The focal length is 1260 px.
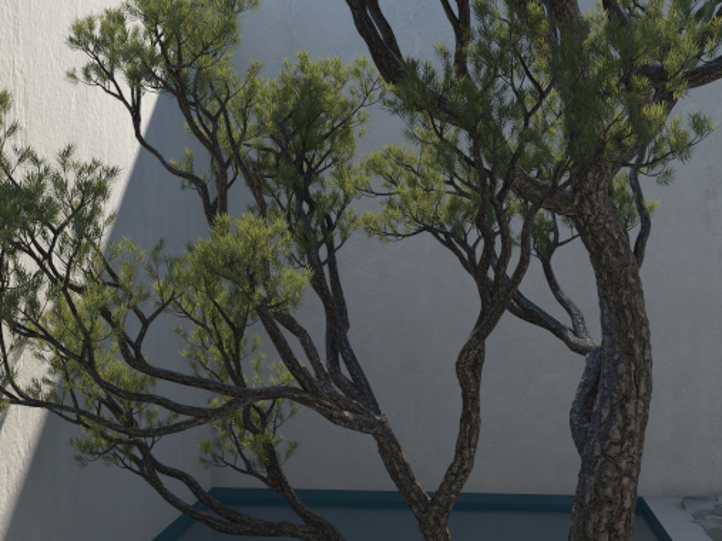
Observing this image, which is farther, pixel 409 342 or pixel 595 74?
pixel 409 342

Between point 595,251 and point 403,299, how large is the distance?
9.70 feet

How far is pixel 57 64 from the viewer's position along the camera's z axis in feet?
13.2

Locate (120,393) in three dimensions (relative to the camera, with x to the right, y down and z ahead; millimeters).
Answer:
(-533, 273, 2768)

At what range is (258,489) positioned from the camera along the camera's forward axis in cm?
640

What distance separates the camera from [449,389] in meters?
6.30

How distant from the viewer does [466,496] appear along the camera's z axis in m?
6.30

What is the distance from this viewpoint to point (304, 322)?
6.37 metres

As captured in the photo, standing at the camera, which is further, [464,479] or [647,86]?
[464,479]

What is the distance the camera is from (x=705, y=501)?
591 centimetres

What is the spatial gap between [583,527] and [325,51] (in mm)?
3634

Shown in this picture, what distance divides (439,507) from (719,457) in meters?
3.26

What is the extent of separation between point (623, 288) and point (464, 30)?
0.88m

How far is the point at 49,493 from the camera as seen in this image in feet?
12.9

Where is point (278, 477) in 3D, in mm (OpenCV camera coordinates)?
(-239, 598, 3617)

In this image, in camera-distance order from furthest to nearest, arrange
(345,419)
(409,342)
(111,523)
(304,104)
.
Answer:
(409,342) → (111,523) → (304,104) → (345,419)

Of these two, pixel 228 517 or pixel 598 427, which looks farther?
pixel 228 517

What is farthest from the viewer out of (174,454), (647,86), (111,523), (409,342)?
(409,342)

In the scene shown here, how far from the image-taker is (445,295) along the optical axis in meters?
6.30

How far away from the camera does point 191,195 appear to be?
594 cm

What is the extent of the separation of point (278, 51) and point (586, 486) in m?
3.65

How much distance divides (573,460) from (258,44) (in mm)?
2608

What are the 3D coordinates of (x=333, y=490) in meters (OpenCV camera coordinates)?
(-0.14, 1.12, 6.36)
